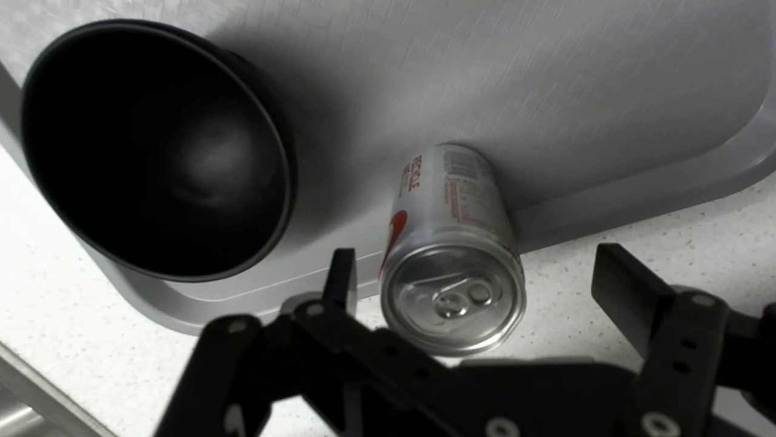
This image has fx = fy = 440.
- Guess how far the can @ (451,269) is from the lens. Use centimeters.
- approximately 16.0 cm
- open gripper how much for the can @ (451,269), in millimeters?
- approximately 49 mm
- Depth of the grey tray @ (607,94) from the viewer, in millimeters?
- approximately 229 mm
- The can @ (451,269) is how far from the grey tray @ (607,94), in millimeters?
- approximately 139 mm
